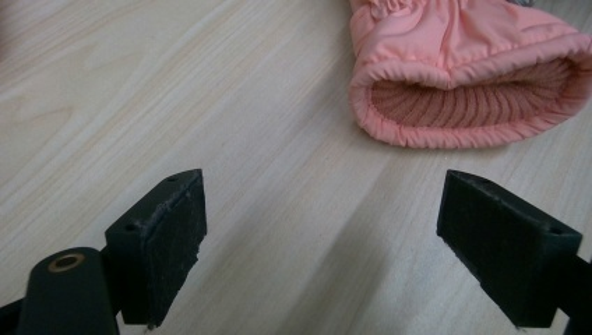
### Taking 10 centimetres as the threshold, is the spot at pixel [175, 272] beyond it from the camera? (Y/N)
N

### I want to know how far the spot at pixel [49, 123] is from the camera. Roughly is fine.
13 centimetres

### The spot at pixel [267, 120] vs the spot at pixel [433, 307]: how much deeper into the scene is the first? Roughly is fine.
3 centimetres

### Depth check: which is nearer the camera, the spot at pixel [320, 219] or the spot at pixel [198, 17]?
the spot at pixel [320, 219]

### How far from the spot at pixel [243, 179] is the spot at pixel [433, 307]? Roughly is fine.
9 centimetres

